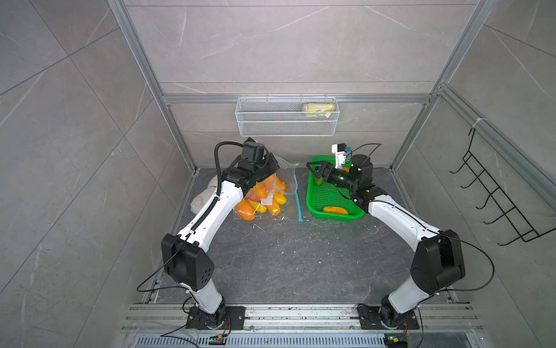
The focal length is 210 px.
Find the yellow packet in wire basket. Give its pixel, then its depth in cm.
(309, 107), 87.1 cm
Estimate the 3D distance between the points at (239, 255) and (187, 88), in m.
0.753
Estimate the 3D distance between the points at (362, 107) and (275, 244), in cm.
74.6
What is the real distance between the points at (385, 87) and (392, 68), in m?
0.078
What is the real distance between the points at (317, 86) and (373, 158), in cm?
57.1
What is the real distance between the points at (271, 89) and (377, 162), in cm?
75.1
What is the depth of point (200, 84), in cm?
90.4
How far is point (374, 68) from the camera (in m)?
0.852
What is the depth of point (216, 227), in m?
0.505
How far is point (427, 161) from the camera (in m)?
1.014
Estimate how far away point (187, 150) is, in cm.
116.1
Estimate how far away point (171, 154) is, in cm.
105.5
